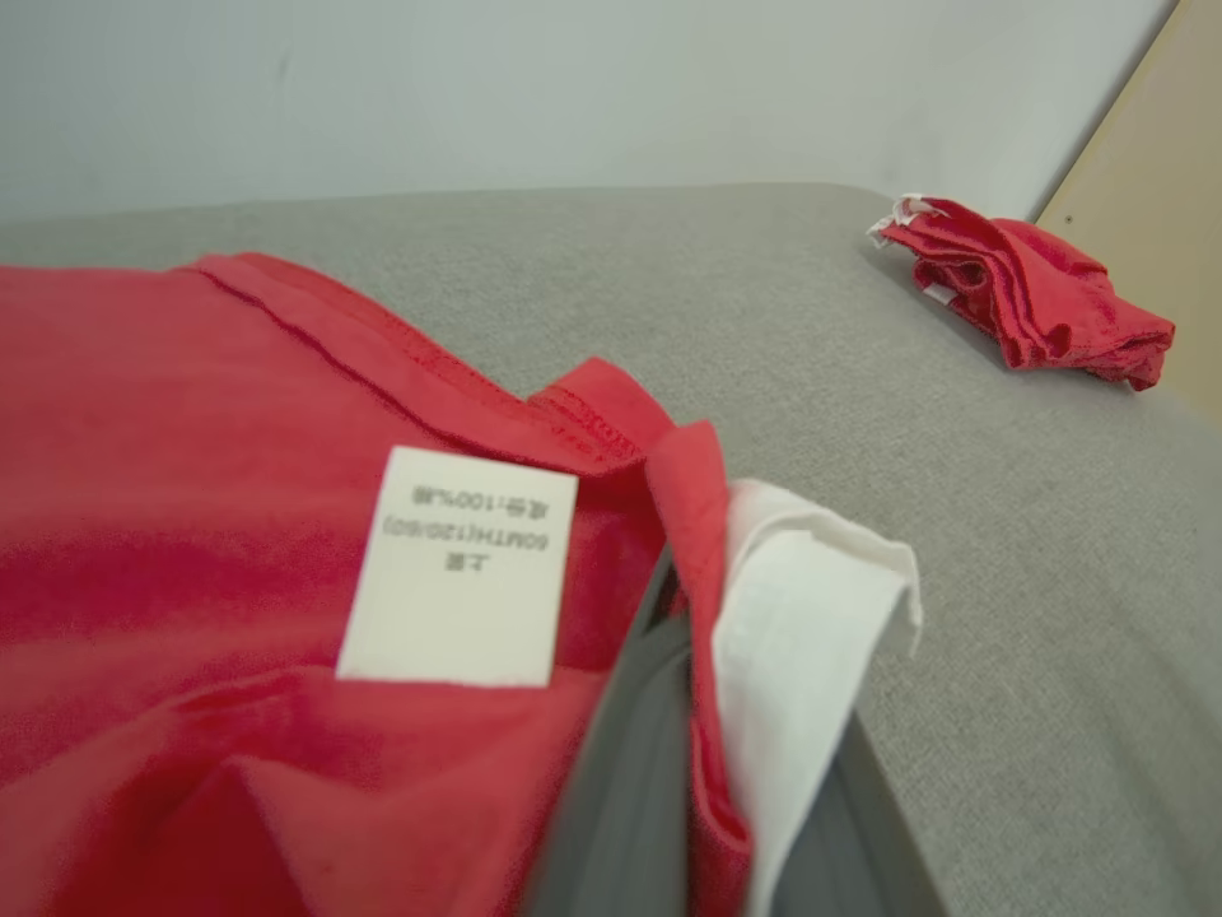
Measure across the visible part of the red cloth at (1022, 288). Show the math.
Real size ≈ 18.9 cm
Opposite edges: (913, 198), (1144, 389)
Size in the image = √((1144 - 913)² + (389 - 198)²) = 300 px
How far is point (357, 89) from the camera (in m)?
0.45
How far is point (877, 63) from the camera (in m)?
0.77
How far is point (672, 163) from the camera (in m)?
0.67
